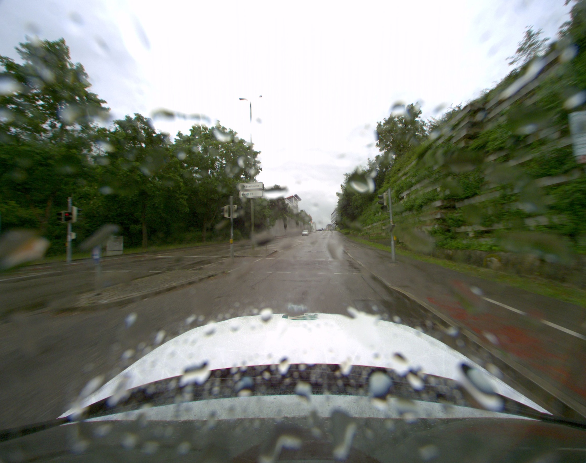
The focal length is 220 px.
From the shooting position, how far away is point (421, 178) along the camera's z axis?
1373 centimetres

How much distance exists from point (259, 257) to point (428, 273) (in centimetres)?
847

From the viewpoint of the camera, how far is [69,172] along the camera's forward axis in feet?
45.2

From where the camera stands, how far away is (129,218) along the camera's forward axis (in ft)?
73.2

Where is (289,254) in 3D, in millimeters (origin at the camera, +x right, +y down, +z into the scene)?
(-469, 1577, 14206)

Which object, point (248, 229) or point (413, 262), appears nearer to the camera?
point (413, 262)

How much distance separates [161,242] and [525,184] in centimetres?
2898

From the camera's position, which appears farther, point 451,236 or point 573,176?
point 451,236

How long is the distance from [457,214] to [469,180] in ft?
5.35

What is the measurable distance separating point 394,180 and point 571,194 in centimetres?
1589

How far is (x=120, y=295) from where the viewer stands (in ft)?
15.7

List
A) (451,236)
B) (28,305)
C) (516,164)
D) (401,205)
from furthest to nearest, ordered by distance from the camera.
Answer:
(401,205) → (451,236) → (516,164) → (28,305)

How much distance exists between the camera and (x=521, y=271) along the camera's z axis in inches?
237

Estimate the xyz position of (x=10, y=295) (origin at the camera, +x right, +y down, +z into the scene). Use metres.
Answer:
(-7.37, 1.64, 5.63)

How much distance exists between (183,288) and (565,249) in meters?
9.32

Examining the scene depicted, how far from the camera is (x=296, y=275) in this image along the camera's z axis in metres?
7.62

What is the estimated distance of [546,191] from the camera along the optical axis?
631 cm

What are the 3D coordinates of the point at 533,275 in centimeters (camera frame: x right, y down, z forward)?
(607, 115, 564)

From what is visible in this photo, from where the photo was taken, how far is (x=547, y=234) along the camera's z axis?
19.7 ft

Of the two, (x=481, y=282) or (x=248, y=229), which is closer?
(x=481, y=282)

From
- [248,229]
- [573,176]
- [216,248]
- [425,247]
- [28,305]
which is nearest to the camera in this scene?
[28,305]

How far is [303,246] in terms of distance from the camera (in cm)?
2137

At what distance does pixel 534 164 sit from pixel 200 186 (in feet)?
79.0
